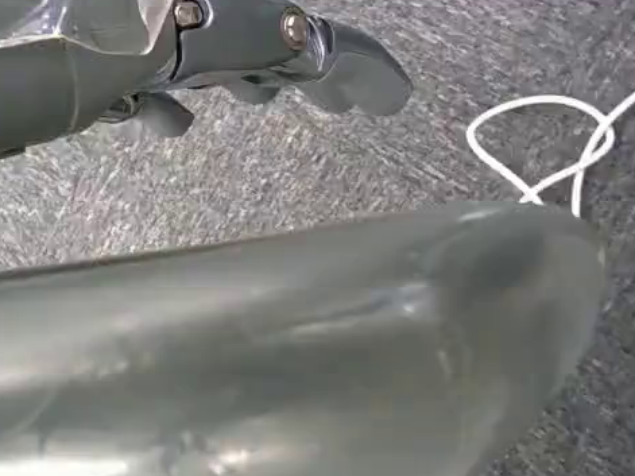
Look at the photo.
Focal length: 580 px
> Please verify whether the lens is less than 43 in from pixel (562, 178).
Yep
> Pixel (539, 105) is less than 20 in from camera, true?
Nope
> Camera-wise, pixel (175, 151) or pixel (576, 185), which is closer? Tell me briefly.
Should be pixel (576, 185).
> What's the depth of pixel (111, 242) in this frame? (Unit: inches) Tell me briefly.
33.0 in from the camera.
> At what distance from the camera does pixel (231, 196) appear? (Unit: inches) Tell me briefly.
30.5 in or so.
> I'd like the distance from the camera to pixel (237, 174). (Unit: inches) Tell me briefly.
Pixel (237, 174) sits about 30.4 in away.
